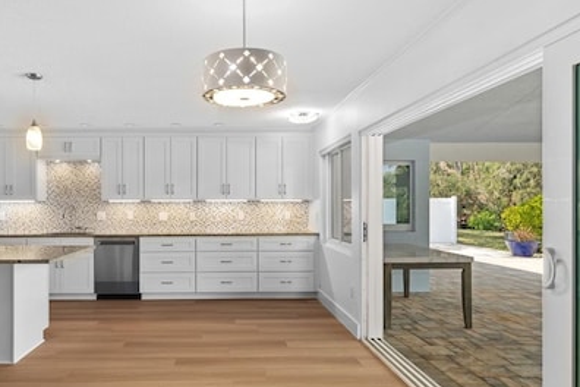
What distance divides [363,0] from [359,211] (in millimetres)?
2347

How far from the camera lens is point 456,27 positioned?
3024mm

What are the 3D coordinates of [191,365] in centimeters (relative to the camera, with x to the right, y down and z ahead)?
(-79, 138, 396)

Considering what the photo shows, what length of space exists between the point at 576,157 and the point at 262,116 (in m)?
4.48

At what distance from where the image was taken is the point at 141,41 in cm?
341

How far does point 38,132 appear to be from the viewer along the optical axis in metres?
4.07

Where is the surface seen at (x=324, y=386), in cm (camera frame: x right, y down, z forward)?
(23, 135, 358)

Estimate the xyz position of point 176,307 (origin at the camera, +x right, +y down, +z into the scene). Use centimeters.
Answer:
(-145, 145, 632)

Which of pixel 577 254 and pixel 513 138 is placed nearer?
pixel 577 254

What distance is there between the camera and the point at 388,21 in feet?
10.6

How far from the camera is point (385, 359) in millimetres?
4179

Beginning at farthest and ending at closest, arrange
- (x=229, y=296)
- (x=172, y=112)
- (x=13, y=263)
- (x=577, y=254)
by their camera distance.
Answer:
(x=229, y=296) > (x=172, y=112) > (x=13, y=263) > (x=577, y=254)

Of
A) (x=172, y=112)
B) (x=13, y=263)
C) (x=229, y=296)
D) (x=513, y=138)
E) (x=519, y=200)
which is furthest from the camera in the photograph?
(x=519, y=200)

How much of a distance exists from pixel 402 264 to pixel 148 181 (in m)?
3.71

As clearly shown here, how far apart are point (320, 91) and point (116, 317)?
3.38 m

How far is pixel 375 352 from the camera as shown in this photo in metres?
4.41

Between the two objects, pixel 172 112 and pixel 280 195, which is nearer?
pixel 172 112

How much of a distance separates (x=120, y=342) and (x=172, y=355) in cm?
70

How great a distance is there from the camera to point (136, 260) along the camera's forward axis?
6.72 m

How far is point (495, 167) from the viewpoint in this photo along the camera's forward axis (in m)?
22.1

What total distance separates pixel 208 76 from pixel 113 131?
475 cm

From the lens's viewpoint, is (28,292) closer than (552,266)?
No

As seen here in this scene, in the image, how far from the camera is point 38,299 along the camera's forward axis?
14.7ft
